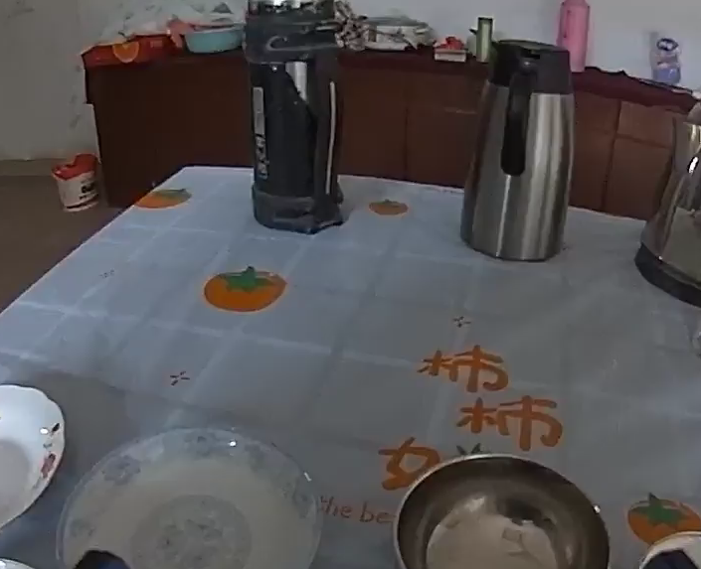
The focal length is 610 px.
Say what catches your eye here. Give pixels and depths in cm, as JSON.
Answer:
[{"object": "steel bowl", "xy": [501, 549], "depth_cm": 33.6}, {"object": "blue-patterned plate", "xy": [193, 534], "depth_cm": 37.5}]

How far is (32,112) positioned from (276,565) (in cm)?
393.3

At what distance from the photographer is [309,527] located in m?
0.36

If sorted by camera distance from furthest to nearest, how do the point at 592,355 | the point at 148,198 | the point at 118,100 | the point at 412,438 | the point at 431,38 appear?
1. the point at 118,100
2. the point at 431,38
3. the point at 148,198
4. the point at 592,355
5. the point at 412,438

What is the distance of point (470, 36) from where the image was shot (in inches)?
94.21

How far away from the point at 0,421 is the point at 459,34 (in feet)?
8.43

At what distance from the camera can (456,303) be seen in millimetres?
635

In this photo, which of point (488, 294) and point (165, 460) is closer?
point (165, 460)

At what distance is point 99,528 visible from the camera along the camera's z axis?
368 mm

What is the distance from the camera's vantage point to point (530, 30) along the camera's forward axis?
2.44m

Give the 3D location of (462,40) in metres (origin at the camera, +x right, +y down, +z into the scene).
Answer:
(0.483, -1.115, 2.557)

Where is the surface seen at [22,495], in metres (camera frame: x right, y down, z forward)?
(-0.257, 0.152, 0.401)

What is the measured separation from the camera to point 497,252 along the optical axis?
28.54 inches

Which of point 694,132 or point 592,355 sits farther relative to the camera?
point 694,132

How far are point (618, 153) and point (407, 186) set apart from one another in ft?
5.31

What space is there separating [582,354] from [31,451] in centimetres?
50.6

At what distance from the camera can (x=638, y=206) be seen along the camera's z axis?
7.417 ft

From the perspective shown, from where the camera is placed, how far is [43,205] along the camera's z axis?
321.5 cm
